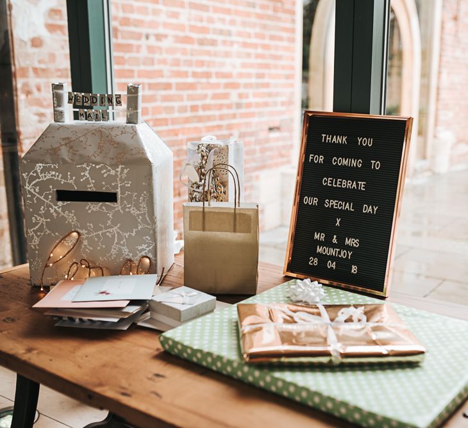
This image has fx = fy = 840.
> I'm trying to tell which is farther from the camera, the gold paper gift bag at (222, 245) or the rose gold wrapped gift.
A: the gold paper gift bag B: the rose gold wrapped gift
A
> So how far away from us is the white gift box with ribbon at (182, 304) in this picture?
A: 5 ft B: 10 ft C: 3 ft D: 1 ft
A
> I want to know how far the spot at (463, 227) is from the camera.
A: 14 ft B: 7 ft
B
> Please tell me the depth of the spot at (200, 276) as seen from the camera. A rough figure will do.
6 ft
